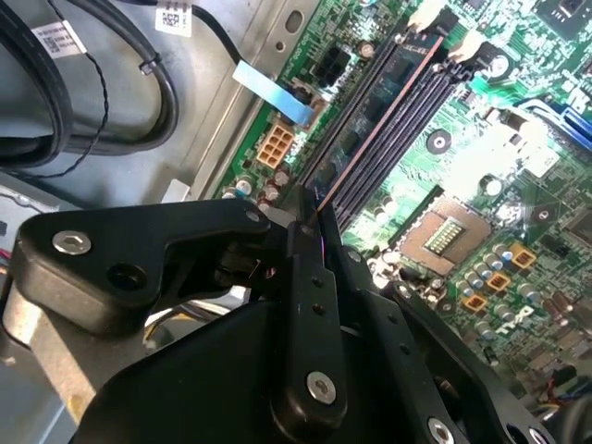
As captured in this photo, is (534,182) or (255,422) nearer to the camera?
(255,422)

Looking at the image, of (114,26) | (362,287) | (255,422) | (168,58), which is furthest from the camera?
(168,58)

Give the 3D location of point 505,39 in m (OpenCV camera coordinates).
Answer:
(0.088, -0.077, 0.152)

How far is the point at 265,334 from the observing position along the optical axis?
3.11 inches

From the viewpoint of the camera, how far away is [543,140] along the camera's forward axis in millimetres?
173

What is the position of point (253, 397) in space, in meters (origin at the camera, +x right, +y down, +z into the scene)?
(-0.007, 0.031, 0.064)

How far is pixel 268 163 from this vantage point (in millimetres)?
167

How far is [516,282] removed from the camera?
214 mm

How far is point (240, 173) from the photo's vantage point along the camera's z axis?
7.00 inches

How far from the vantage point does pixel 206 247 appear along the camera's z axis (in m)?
0.10

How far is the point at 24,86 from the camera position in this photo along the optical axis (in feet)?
0.55

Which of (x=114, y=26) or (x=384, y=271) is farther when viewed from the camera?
(x=384, y=271)

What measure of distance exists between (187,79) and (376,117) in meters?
0.09

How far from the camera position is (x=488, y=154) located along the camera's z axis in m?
0.18

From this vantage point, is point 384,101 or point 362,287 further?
point 384,101

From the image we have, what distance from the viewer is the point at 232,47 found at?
0.490 feet

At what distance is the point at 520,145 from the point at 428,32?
7.5 centimetres

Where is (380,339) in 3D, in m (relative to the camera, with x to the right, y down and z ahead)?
(0.019, 0.027, 0.082)

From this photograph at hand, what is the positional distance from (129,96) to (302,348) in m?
0.16

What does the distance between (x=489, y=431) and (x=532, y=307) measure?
183 mm

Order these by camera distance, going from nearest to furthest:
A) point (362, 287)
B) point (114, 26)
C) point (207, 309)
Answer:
point (362, 287), point (114, 26), point (207, 309)

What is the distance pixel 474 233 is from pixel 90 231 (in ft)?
0.60

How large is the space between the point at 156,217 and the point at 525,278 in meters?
0.21
